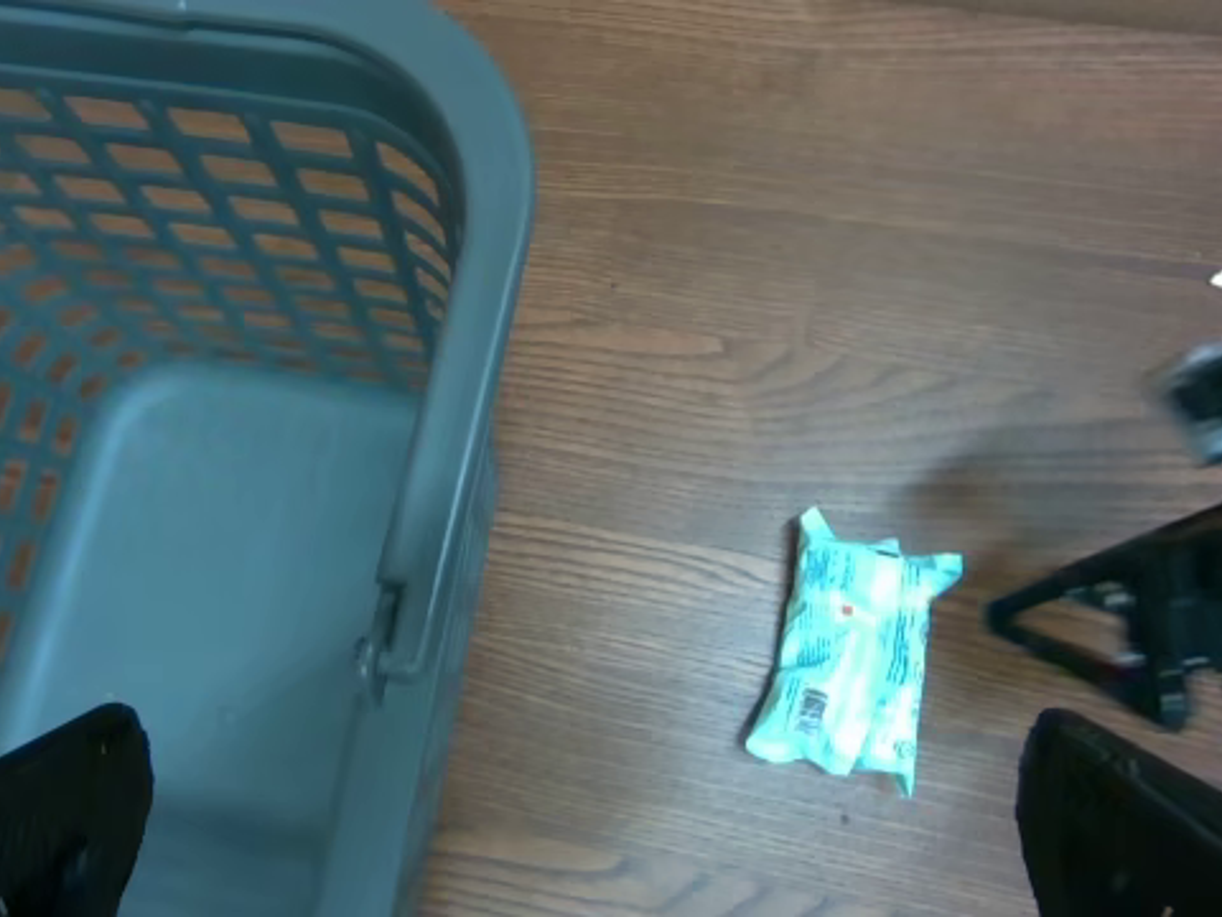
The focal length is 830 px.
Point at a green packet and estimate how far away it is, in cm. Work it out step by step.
Position in the image: (838, 717)
Edge pixels: (828, 771), (883, 543)
Apparent size = √((883 − 828)² + (771 − 543)²) = 235 px
Actual size ≈ 11.7 cm
Depth = focal length × actual size / apparent size = 830 × 11.7 / 235 = 41.3 cm
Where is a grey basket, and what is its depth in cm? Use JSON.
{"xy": [143, 220], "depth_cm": 31.8}
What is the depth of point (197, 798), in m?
0.423
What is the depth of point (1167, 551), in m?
0.293
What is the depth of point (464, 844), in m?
0.420
